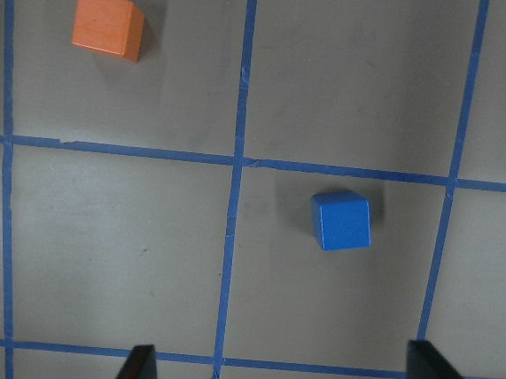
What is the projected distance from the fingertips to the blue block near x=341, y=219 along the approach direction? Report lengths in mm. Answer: 250 mm
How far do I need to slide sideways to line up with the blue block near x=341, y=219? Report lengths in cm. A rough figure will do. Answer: 8 cm to the right
